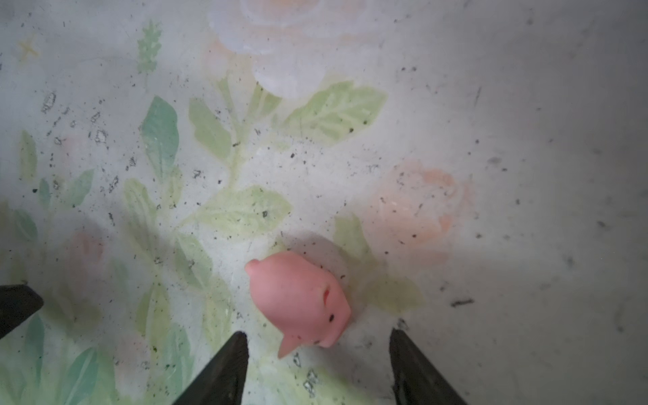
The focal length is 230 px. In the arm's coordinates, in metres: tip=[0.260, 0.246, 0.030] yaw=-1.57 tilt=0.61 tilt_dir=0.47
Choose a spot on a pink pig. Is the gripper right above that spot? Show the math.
Pink pig: pixel (295, 291)
Where the gripper would land: (315, 344)
Offset right in the picture ~ -0.007 m
Offset up in the picture ~ 0.020 m
Picture right, in the arm's axes = (cos(yaw), sin(yaw)) = (cos(-1.57), sin(-1.57)) = (0.001, -1.000)
Picture up, in the arm's axes = (-sin(yaw), cos(yaw)) = (1.000, 0.001)
Move = offset right * picture right + offset up * picture up = -0.007 * (0.001, -1.000) + 0.020 * (1.000, 0.001) = (0.020, 0.007) m
New position = tip + move = (0.260, 0.246) + (0.020, 0.007) = (0.280, 0.253) m
Length of the move = sqrt(0.020**2 + 0.007**2) = 0.021 m
Lined up (within 0.02 m)? 0.021 >= 0.02, so no
